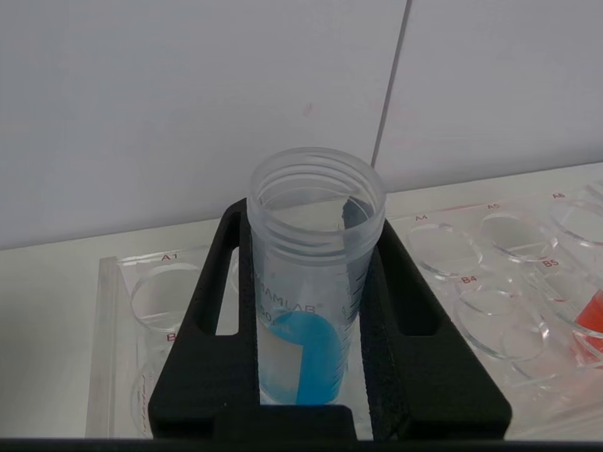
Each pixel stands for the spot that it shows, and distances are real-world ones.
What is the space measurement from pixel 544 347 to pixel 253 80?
0.21m

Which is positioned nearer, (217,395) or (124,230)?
(217,395)

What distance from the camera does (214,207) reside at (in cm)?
28.1

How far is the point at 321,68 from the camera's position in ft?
0.79

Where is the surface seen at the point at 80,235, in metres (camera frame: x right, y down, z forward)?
(-0.149, 0.006, 0.259)

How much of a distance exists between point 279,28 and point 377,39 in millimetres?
61

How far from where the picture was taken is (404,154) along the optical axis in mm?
308

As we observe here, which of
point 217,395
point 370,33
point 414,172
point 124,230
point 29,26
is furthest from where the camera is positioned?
point 414,172

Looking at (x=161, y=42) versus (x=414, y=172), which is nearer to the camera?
(x=161, y=42)

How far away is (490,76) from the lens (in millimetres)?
288

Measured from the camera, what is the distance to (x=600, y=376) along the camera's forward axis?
0.22 meters

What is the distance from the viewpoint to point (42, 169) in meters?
0.22

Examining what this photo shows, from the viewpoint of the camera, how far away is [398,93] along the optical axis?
0.27 m

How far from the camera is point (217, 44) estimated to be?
0.694 ft

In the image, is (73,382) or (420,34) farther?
(420,34)

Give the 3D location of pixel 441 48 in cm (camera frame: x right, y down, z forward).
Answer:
(8.6, -11.1, 25.9)

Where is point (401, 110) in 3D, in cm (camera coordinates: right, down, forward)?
(6.7, -7.9, 28.1)

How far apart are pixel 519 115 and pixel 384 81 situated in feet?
0.42

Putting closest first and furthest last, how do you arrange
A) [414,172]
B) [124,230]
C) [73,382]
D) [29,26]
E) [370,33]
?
[29,26] → [73,382] → [370,33] → [124,230] → [414,172]

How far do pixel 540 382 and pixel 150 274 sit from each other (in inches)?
7.75

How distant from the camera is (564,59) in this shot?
30.0 centimetres

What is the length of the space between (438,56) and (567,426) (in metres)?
0.21

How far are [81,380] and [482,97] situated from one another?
312mm
